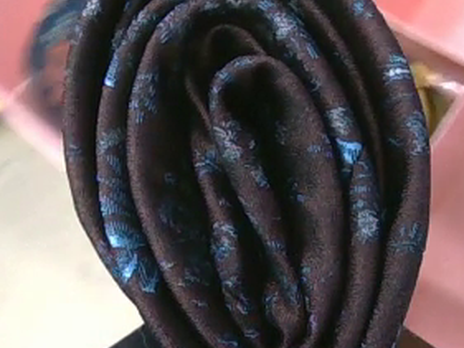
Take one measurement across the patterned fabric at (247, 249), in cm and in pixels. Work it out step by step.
Physical size ≈ 4.7 cm
Opposite edges: (95, 242), (420, 257)
Size in pixels = √((420 - 95)² + (257 - 242)²) = 325 px
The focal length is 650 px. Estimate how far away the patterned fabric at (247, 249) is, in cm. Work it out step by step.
Depth = focal length · physical size / size in pixels = 650 · 4.7 / 325 = 9.4 cm
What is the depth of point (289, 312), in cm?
9.0
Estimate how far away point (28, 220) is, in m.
0.398
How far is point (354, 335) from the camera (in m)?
0.087
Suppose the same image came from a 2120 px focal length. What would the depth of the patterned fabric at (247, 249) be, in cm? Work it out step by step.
Depth = focal length · physical size / size in pixels = 2120 · 4.7 / 325 = 30.7 cm
